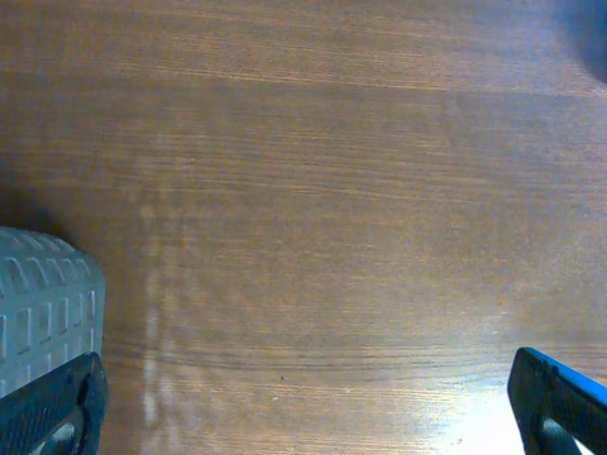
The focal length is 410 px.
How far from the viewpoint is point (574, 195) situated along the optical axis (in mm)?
380

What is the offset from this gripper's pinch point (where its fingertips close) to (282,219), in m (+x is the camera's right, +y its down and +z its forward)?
(-0.020, -0.042, 0.287)

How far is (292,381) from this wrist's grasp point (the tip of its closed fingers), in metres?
0.302

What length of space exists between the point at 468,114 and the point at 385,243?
14.6 cm

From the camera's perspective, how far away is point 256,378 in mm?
378

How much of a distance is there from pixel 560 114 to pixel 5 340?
0.468 metres

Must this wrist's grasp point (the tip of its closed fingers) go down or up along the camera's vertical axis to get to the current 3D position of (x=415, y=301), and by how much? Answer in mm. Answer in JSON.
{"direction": "down", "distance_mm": 35}

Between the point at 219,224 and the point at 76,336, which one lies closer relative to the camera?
the point at 76,336

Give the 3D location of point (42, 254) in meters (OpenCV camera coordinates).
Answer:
(-0.178, 0.019, 0.282)

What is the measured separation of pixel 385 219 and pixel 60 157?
30.9cm

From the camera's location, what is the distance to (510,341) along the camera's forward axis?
376mm

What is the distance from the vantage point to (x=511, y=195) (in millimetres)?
381

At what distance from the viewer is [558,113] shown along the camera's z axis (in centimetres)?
38.2

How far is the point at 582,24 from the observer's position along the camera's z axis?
1.262ft

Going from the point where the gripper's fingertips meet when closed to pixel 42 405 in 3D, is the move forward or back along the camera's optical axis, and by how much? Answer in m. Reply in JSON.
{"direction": "back", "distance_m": 0.019}

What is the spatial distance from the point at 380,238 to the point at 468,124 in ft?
0.448

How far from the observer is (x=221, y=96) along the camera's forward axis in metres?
0.387

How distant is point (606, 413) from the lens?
0.214 feet

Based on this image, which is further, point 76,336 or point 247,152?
point 247,152

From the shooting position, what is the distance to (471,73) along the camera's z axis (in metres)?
0.385

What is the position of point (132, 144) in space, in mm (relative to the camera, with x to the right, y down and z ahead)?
(-160, -78, 386)

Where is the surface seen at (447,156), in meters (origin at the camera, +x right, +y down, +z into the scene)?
(0.135, -0.067, 0.383)

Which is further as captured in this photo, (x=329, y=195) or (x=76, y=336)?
(x=329, y=195)

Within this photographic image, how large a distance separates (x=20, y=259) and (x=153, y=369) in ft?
0.566

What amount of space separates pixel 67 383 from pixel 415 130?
1.176 ft
